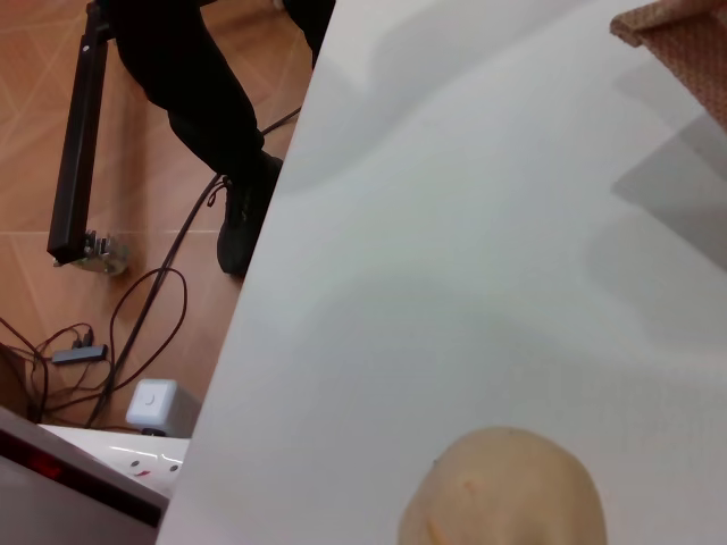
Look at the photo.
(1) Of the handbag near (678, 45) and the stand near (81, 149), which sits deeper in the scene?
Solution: the stand
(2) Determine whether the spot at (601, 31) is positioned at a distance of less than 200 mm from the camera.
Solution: no
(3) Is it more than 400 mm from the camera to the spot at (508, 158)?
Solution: no
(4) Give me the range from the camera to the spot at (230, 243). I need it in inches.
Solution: Looks like 49.2 in.
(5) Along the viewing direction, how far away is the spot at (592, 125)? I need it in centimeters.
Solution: Roughly 28.6 cm from the viewpoint.
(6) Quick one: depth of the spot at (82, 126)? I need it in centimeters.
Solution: Depth: 142.3 cm.
